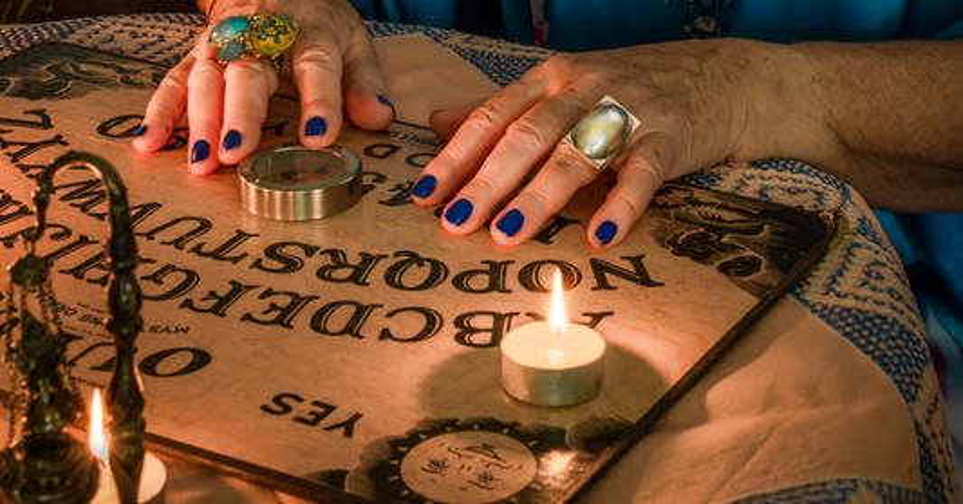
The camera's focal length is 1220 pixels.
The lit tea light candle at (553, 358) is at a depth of 0.403 metres.
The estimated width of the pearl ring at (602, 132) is 0.022 metres.
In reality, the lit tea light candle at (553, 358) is 0.034 metres wide.
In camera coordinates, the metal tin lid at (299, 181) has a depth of 0.518 metres.
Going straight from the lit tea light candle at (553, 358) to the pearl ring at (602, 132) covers 0.160 metres.
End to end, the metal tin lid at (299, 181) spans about 0.051 metres.
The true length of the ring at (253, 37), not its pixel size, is 0.045 metres.
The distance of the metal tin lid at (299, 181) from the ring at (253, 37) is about 0.120 metres.
